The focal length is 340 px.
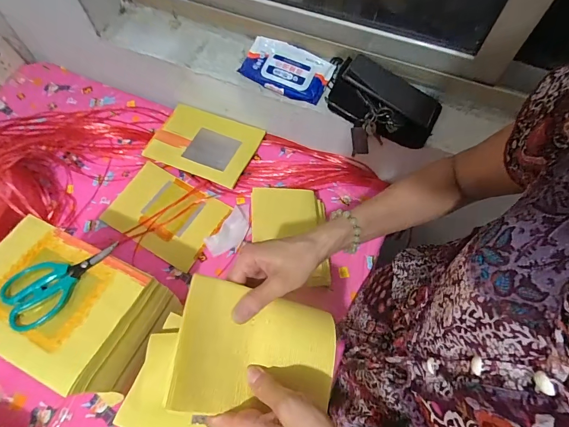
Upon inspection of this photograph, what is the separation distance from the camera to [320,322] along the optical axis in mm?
373

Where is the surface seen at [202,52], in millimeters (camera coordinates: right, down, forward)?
(-174, -341, 720)

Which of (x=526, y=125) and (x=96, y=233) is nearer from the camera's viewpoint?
(x=526, y=125)

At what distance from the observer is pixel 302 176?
2.365 ft

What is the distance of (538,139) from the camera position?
0.911 feet

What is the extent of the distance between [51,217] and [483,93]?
0.852 metres

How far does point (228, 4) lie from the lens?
0.663 meters

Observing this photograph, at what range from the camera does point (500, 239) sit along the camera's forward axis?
249 mm

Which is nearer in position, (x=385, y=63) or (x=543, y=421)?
(x=543, y=421)

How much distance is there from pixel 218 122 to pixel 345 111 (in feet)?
1.042

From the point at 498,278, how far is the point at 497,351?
49 mm

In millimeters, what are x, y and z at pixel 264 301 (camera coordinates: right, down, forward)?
(-20, 87, 338)

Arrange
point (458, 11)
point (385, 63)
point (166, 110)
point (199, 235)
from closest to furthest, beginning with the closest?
point (458, 11), point (385, 63), point (199, 235), point (166, 110)

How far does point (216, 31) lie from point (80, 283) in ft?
1.830

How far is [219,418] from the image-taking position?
0.300 metres

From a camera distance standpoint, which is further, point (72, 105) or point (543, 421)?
point (72, 105)

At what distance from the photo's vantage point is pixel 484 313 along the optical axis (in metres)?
0.241

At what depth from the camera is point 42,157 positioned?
0.755m

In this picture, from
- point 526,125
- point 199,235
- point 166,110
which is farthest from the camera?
point 166,110

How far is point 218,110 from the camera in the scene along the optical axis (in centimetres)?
79.4

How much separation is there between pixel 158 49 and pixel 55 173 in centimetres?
35.1

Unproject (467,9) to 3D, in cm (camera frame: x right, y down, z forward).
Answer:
(28.4, -31.7, 52.9)

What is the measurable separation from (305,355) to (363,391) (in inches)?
6.43
